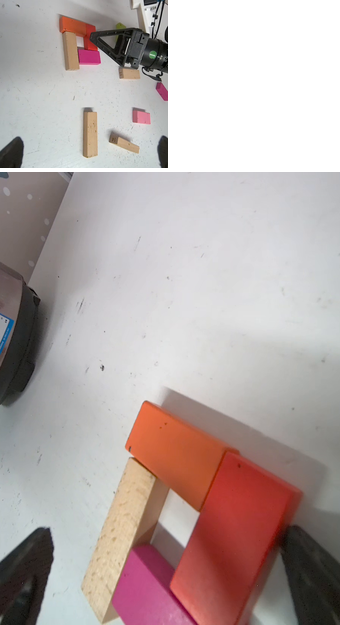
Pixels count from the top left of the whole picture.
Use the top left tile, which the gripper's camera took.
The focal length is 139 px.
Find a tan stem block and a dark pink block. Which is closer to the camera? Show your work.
Tan stem block: at (70, 51), depth: about 28.1 cm
Dark pink block: at (163, 91), depth: about 47.5 cm
Compare the depths: 28.1 < 47.5
Answer: tan stem block
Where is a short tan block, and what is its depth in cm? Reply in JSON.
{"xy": [129, 73], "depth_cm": 38.1}
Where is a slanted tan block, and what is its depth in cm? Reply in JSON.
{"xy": [124, 141], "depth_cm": 30.1}
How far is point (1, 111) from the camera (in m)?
0.203
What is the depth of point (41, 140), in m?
0.226
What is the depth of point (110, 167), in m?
0.294
